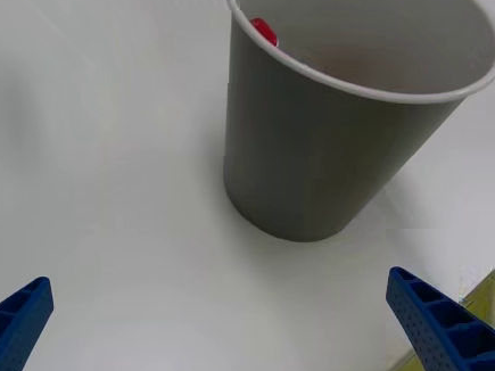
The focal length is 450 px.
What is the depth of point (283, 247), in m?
0.456
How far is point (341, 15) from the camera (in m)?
0.437
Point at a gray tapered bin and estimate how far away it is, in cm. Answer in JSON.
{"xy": [363, 60], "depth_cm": 45.7}
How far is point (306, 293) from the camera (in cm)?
42.8
